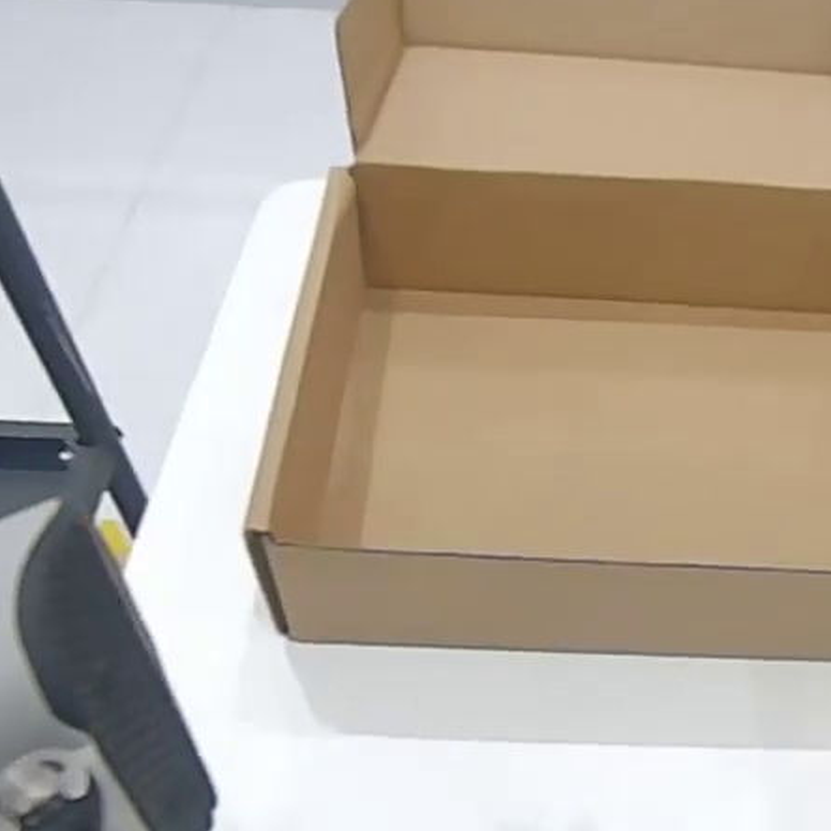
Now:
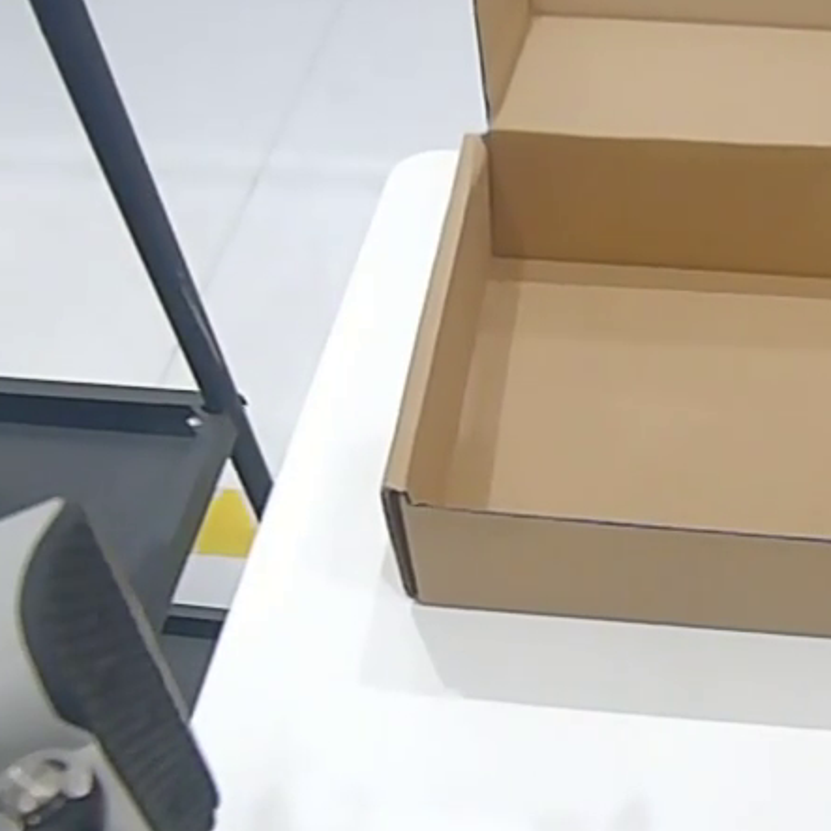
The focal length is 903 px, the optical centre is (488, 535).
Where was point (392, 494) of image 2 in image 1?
[256, 534]
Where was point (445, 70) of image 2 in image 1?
[318, 95]
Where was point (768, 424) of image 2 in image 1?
[637, 450]
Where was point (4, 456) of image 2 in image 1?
out of view
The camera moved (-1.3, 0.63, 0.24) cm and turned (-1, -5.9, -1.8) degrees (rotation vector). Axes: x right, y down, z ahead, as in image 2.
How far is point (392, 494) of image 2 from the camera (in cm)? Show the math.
Same point in image 1: (256, 534)
Lens distortion: small
With the camera's turn undone = (256, 534) rotated by (1, 5.9, 1.8) degrees = (353, 513)
Parallax in x = 353 - 392 = -39 px
Pixels from centre = 353 - 488 = -135 px
Depth = (focal length * move right - pixels from centre * move ahead) / parallax = (903 * (-1.3) - (-135) * 0.24) / (-39) = (-1173.9 - (-32.4)) / (-39) = -1141.5 / (-39) = 29.3 cm
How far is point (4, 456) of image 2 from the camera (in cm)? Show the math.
Same point in image 1: out of view, so can't triangulate
Estimated depth ~ 66.5 cm
